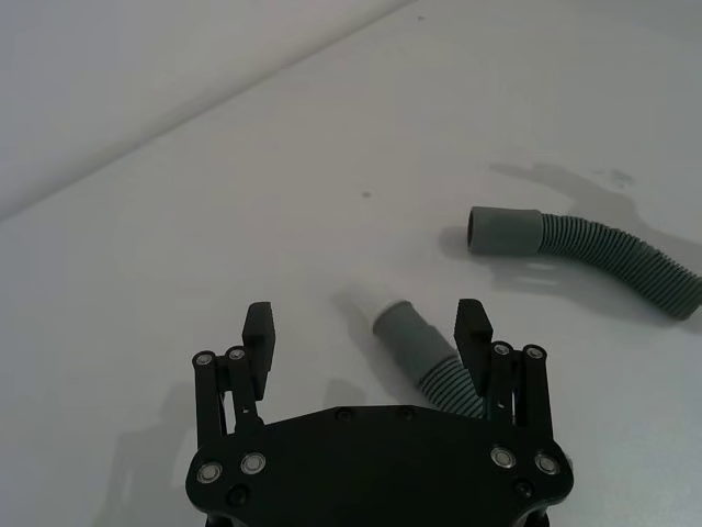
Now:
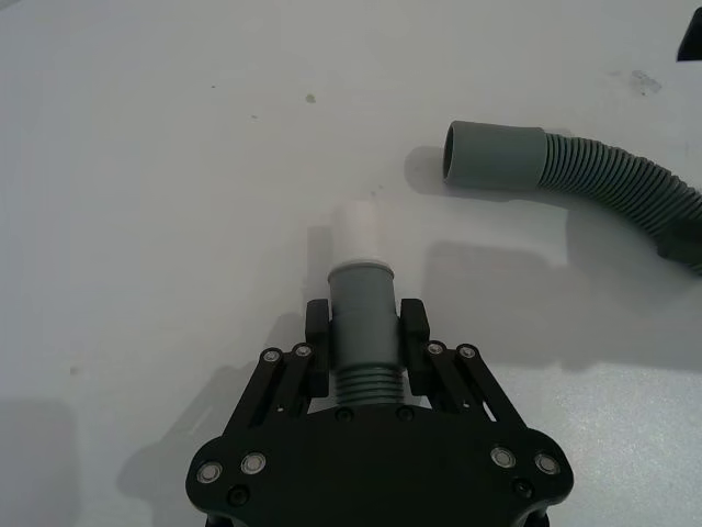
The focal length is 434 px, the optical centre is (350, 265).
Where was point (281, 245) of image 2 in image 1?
[347, 297]
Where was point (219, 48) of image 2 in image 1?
[301, 164]
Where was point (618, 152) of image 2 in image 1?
[597, 225]
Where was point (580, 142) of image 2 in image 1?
[568, 218]
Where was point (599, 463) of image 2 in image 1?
[603, 460]
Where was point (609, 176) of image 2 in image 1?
[593, 243]
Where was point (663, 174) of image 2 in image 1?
[633, 240]
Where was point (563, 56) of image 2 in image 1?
[556, 161]
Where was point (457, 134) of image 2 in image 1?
[476, 216]
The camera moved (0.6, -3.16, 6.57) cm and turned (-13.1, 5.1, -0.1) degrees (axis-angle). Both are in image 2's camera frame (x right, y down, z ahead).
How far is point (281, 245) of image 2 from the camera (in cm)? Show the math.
In image 1: (347, 297)
Lens distortion: small
Without the rotation = (347, 297) rotated by (13.1, -5.1, 0.1) degrees = (308, 197)
Shift in y = 197 - 245 = -48 px
Pixels from centre = 197 - 265 = -68 px
Depth = (focal length * move down - pixels from centre * move ahead) / shift = (434 * (-3.16) - (-68) * 6.57) / (-48) = (-1371.44 - (-446.76)) / (-48) = -924.68 / (-48) = 19.3 cm
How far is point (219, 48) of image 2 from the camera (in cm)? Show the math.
In image 1: (301, 164)
Lens distortion: small
Without the rotation = (301, 164) rotated by (13.1, -5.1, 0.1) degrees = (255, 49)
Shift in x = 255 - 219 = 36 px
Pixels from centre = 255 - 350 = -95 px
Depth = (focal length * move right - pixels from centre * move ahead) / shift = (434 * 0.6 - (-95) * 6.57) / 36 = (260.4 - (-624.15)) / 36 = 884.55 / 36 = 24.6 cm
